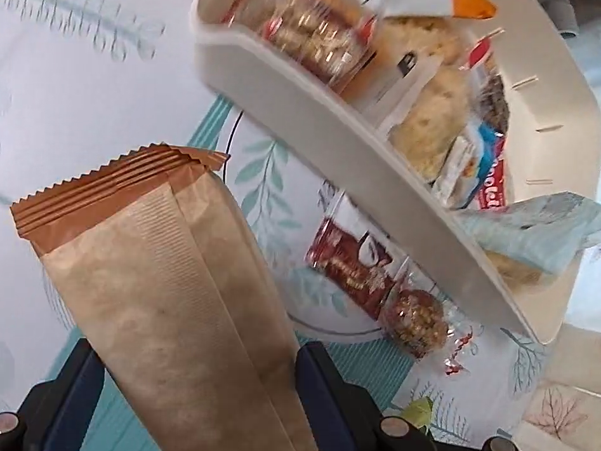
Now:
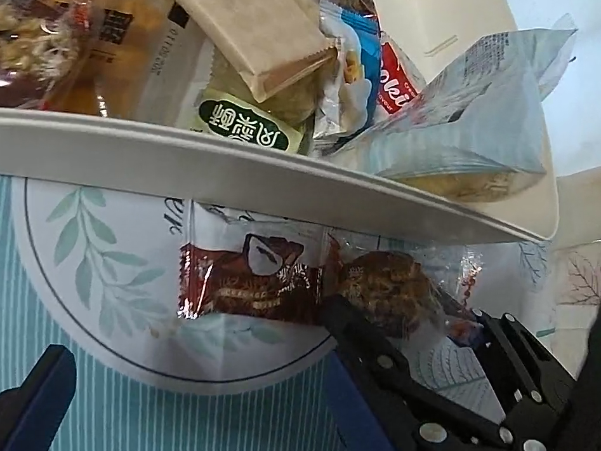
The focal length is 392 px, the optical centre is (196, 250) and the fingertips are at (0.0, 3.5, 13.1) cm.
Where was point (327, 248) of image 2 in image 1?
[402, 271]
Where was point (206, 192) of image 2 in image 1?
[356, 189]
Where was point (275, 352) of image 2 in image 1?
[339, 321]
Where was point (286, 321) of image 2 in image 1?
[357, 303]
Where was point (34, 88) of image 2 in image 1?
[318, 70]
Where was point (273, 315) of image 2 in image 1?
[353, 294]
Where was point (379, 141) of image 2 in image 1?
[474, 218]
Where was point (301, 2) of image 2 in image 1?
[462, 104]
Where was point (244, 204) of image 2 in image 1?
[372, 211]
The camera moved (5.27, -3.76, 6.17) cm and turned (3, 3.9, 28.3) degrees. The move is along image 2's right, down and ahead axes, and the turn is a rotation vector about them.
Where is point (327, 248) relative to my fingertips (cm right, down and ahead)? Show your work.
Same point in image 1: (402, 271)
Lens distortion: too large to triangulate
Depth by eye: about 18.8 cm
Right of the camera: about 6.6 cm
Down from the camera: about -0.1 cm
From the fingertips = (right, down, depth) - fingertips = (6.6, -0.1, 18.8) - (0.0, 3.5, 13.1) = (6.6, -3.6, 5.7) cm
Between the fingers? no
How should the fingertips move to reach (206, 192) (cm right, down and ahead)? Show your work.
Same point in image 1: (356, 189)
Lens distortion: too large to triangulate
Depth by eye: about 15.5 cm
Right of the camera = (x - centre x) * depth / focal length = (206 - 196) * 15.5 / 392 = 0.4 cm
Down from the camera = (y - centre y) * depth / focal length = (192 - 250) * 15.5 / 392 = -2.3 cm
From the fingertips = (right, down, depth) - fingertips = (0.4, -2.3, 15.5) - (0.0, 3.5, 13.1) = (0.4, -5.8, 2.4) cm
Between the fingers? no
